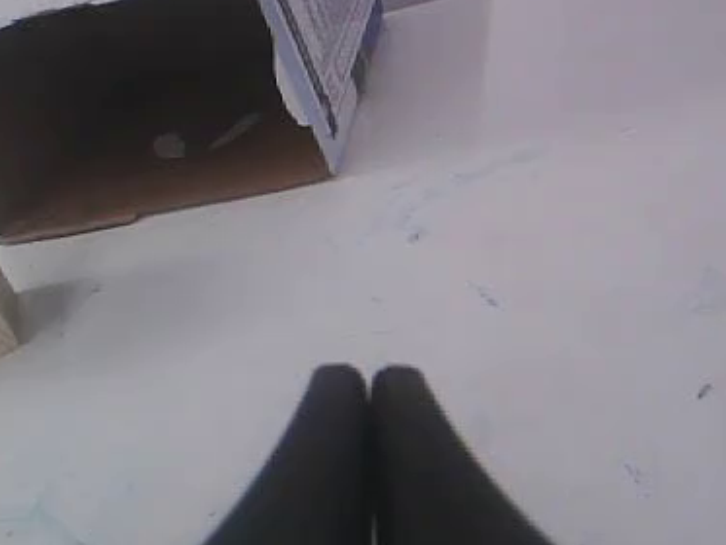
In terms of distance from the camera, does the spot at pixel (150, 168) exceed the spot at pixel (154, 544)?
yes

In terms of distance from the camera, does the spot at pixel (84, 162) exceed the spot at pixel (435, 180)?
yes

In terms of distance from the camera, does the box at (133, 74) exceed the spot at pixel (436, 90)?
yes

